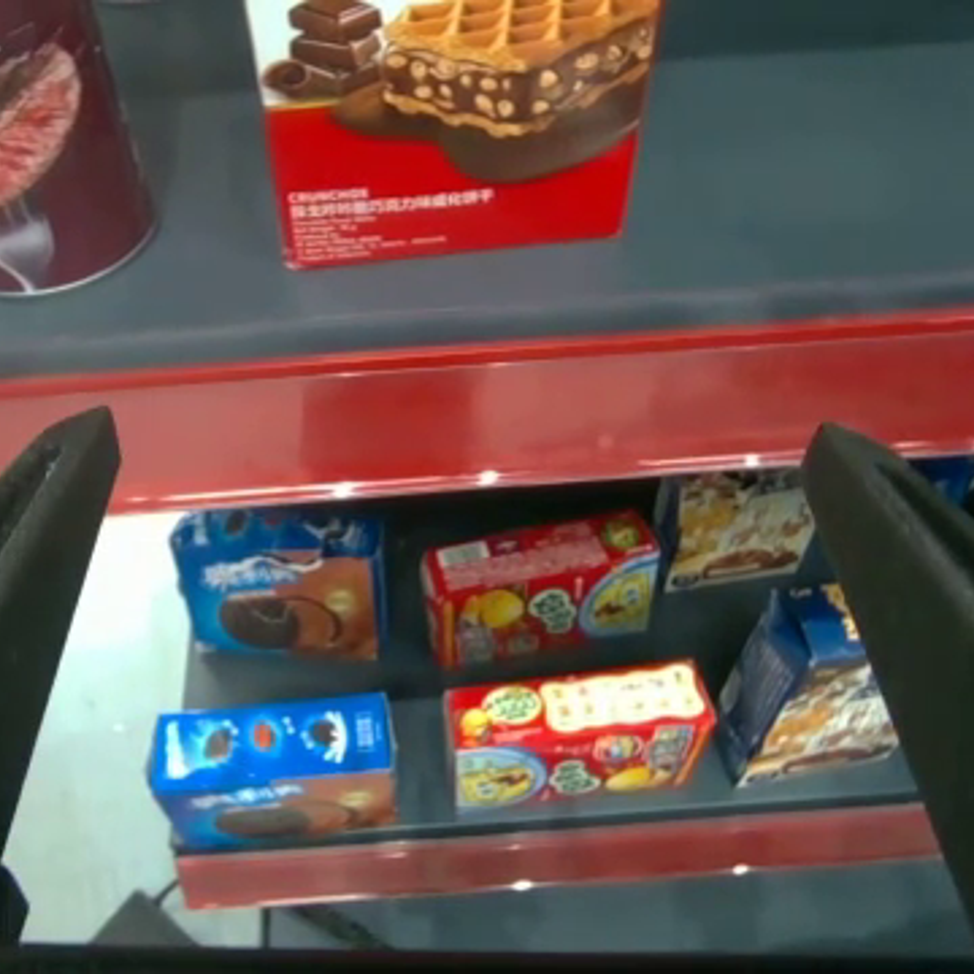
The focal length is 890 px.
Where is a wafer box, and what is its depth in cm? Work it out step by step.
Pixel: (453, 106)
Endpoints: (269, 133), (637, 133)
Apparent size = 637 - 269 = 368 px
Physical size: about 9.5 cm
Depth = focal length * physical size / apparent size = 890 * 9.5 / 368 = 23.0 cm
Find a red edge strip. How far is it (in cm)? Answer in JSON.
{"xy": [880, 834], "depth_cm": 54.6}
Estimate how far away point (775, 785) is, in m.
0.542
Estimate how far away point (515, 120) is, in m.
0.223
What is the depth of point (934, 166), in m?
0.270
